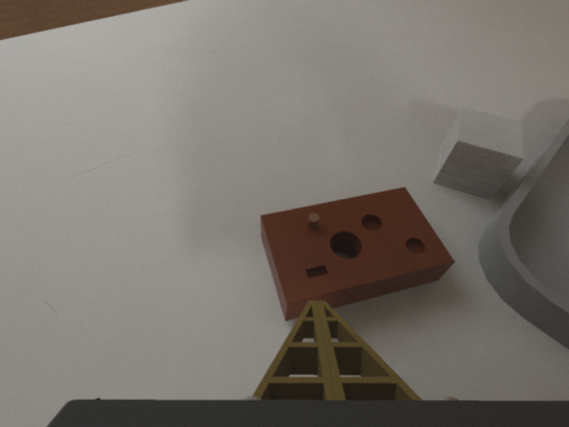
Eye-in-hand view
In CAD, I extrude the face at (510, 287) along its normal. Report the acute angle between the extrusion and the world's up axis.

90 degrees.

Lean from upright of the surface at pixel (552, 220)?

90 degrees.

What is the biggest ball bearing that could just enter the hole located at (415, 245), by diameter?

0.01 m.

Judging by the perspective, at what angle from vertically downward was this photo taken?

38 degrees.

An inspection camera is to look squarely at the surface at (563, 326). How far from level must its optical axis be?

0 degrees.

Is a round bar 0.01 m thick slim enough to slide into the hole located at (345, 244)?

Yes.

